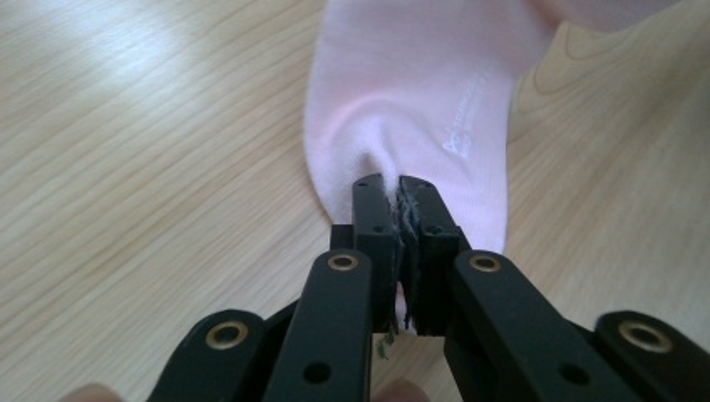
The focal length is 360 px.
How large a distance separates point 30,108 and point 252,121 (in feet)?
0.276

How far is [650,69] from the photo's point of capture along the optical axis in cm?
16.3

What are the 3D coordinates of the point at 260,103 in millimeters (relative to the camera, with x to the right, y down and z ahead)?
(-37, -39, 143)

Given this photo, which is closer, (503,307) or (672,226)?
(503,307)

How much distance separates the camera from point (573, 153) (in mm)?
138

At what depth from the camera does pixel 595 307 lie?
111 millimetres

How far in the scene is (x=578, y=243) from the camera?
0.121 meters

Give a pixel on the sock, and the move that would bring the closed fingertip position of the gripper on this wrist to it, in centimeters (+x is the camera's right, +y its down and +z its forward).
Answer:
(411, 101), offset (1.0, -3.8, 2.1)

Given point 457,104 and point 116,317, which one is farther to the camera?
point 457,104

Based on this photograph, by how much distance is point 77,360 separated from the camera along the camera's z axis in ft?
0.321

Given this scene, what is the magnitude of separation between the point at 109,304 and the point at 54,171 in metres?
0.055

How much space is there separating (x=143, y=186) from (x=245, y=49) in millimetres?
74

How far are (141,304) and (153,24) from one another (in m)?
0.127

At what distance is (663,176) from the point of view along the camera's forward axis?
13.5 cm

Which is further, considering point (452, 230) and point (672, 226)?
point (672, 226)

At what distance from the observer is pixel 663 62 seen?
6.51 inches

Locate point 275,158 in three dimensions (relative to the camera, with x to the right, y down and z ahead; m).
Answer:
(-0.029, -0.016, 0.131)

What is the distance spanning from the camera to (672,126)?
14.7 cm
